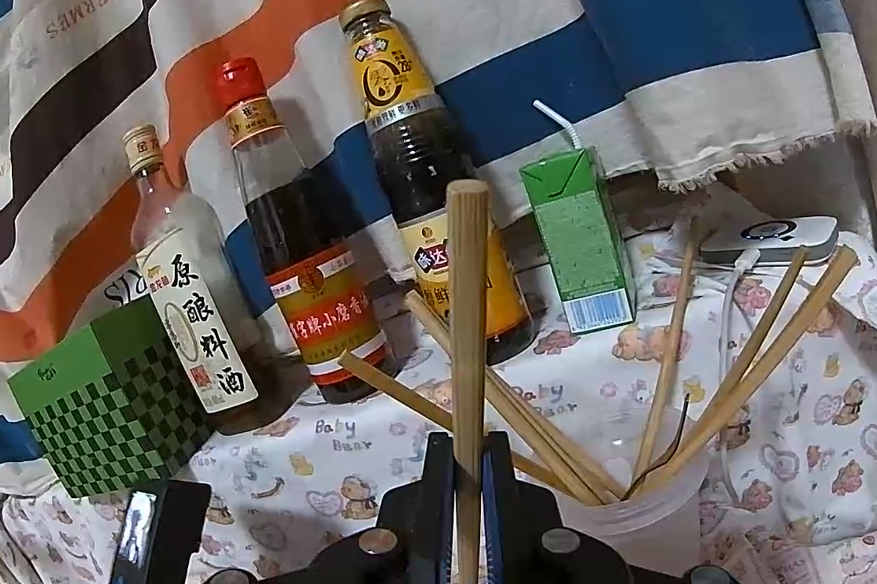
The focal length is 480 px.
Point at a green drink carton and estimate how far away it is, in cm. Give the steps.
Position in the image: (579, 240)
Opposite edges: (545, 251), (617, 230)
Span in the image = sqrt((617 - 545)**2 + (251 - 230)**2) = 75 px
Actual span ~ 4.4 cm
Depth = focal length * actual span / span in the image = 480 * 4.4 / 75 = 28.2 cm
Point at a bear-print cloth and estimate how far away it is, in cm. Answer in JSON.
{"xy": [309, 468], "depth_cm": 31.3}
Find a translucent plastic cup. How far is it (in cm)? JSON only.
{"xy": [630, 515], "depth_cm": 20.0}
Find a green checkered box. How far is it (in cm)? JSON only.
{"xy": [112, 397], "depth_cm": 28.5}
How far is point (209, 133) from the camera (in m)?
0.306
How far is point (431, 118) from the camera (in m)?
0.266
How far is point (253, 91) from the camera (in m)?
0.285
